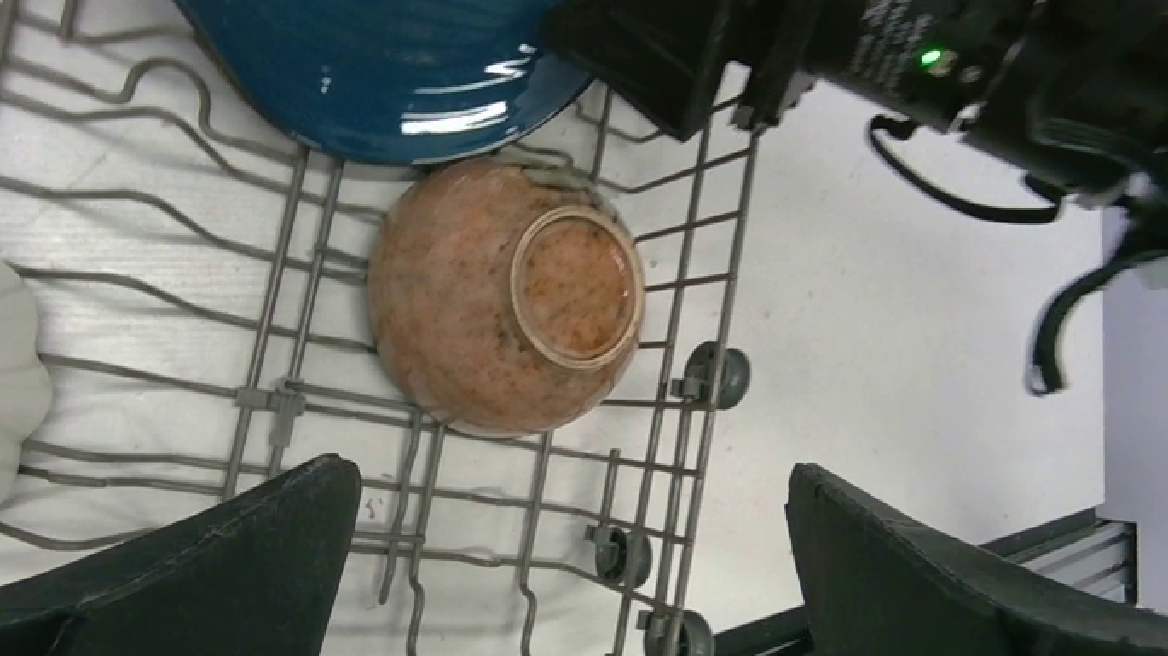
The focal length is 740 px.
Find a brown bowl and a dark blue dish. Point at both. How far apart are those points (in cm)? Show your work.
Brown bowl: pixel (505, 275), depth ≈ 28.3 cm
Dark blue dish: pixel (394, 69), depth ≈ 28.6 cm
Difference in the image plane ≈ 9.3 cm
Depth difference = 28.6 - 28.3 = 0.3 cm
Total distance = sqrt(difference in the image plane^2 + depth difference^2) = sqrt(9.3^2 + 0.3^2) = 9.3 cm
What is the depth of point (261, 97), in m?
0.27
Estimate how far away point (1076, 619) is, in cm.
7.2
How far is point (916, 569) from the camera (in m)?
0.09
